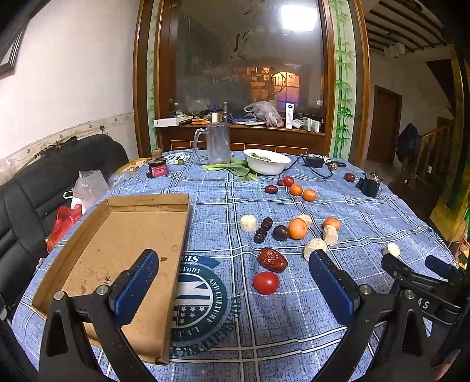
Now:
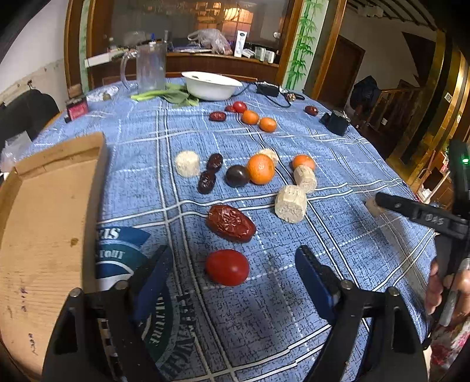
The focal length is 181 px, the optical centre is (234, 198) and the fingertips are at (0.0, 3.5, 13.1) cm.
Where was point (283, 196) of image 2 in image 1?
[308, 245]
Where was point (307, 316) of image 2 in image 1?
[316, 322]
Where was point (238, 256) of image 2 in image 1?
[273, 275]
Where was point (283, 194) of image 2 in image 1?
[309, 244]
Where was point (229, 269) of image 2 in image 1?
[266, 282]
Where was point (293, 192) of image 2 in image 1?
[316, 242]
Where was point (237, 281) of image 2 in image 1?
[270, 291]
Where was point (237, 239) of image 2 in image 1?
[275, 269]
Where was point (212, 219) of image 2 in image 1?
[260, 255]
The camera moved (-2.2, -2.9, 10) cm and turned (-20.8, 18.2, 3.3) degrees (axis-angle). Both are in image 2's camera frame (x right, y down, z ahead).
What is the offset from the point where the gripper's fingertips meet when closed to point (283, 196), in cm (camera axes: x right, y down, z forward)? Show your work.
In image 1: (308, 245)
Lens distortion: too large to triangulate
Estimated depth ≈ 17.6 cm
Right of the camera ≈ 4.9 cm
Down from the camera ≈ -0.1 cm
From the fingertips = (right, down, depth) − fingertips = (4.9, -0.1, 17.6) − (0.0, 3.5, 13.1) = (4.9, -3.6, 4.5) cm
If I closed now, would that point be between the fingertips? no
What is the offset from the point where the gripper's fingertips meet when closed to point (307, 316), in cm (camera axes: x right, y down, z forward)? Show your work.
In image 1: (316, 322)
Lens distortion: too large to triangulate
Estimated depth ≈ 12.1 cm
Right of the camera ≈ 6.3 cm
Down from the camera ≈ 10.1 cm
From the fingertips = (right, down, depth) − fingertips = (6.3, 10.1, 12.1) − (0.0, 3.5, 13.1) = (6.3, 6.6, -1.0) cm
If I closed now, would that point be between the fingertips? no
